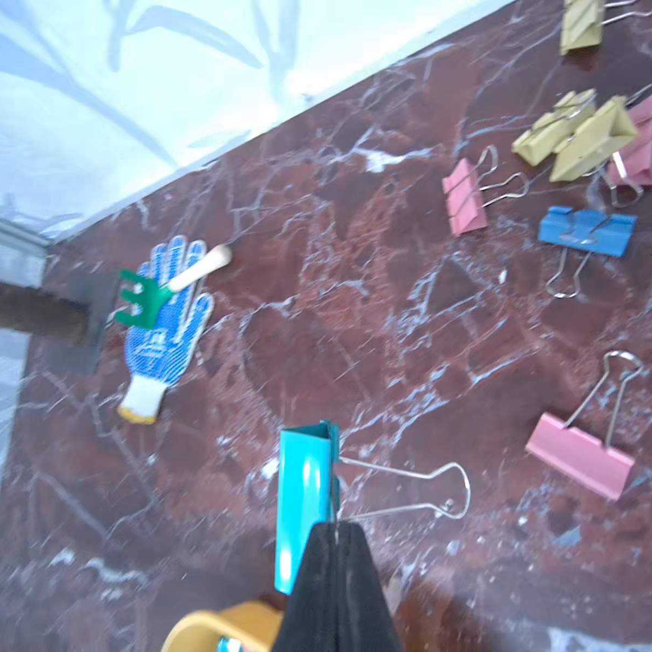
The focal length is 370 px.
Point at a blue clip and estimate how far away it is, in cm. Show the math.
Location: (593, 232)
Edges: (583, 250), (589, 210)
Apparent span = √((589 − 583)² + (250 − 210)²) = 40 px
True span ≈ 2.7 cm
Depth = focal length × true span ÷ apparent span = 370 × 2.7 ÷ 40 = 25.0 cm
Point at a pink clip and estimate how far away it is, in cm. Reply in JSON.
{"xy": [640, 155], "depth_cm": 23.5}
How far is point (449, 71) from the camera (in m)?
0.34
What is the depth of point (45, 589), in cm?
46.9
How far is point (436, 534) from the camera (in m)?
0.26
